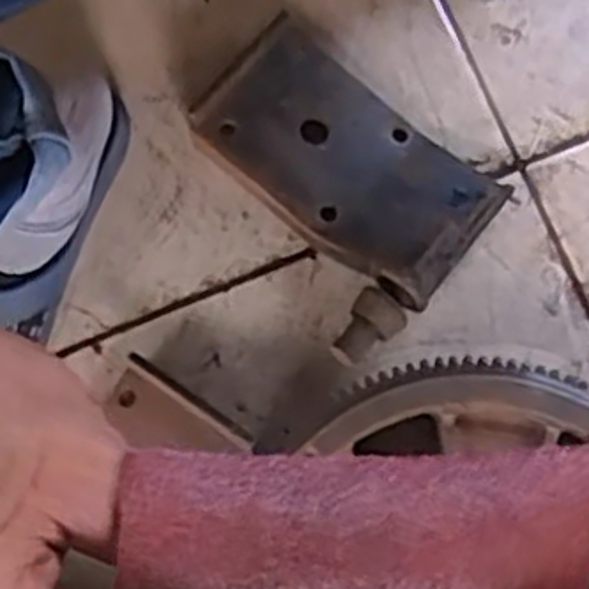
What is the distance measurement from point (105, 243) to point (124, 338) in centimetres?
6.9

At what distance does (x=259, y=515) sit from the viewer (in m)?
0.219

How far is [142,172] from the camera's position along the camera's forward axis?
2.415ft

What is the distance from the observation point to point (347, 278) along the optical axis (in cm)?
71.7

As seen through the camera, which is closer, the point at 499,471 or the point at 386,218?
the point at 499,471

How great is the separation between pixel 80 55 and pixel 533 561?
578 mm

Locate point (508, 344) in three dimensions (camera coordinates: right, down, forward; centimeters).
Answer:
(14.3, 3.3, 70.8)

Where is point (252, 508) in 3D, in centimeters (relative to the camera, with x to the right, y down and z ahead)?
(-0.9, 4.4, 22.0)

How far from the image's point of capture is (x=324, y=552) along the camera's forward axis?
219mm

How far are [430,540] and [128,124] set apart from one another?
54.3 centimetres

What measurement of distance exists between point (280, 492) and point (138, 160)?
0.542 meters

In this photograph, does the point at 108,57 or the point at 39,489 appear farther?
the point at 108,57

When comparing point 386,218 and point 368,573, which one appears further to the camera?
point 386,218

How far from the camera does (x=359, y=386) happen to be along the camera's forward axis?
2.258 feet

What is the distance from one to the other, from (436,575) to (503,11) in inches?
23.35

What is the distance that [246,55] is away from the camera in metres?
0.707

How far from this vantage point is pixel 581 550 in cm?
22.6

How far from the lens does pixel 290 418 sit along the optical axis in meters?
0.703

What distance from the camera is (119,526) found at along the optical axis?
0.708 feet

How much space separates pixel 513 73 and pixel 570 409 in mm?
240

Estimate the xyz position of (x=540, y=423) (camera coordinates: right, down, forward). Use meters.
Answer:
(0.153, 0.080, 0.660)
